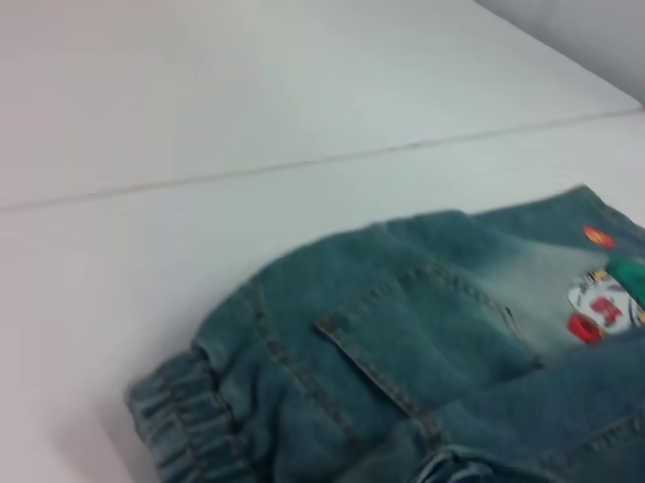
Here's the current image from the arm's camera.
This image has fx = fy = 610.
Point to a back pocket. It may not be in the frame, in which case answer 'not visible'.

column 423, row 333

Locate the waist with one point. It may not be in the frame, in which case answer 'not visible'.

column 182, row 424

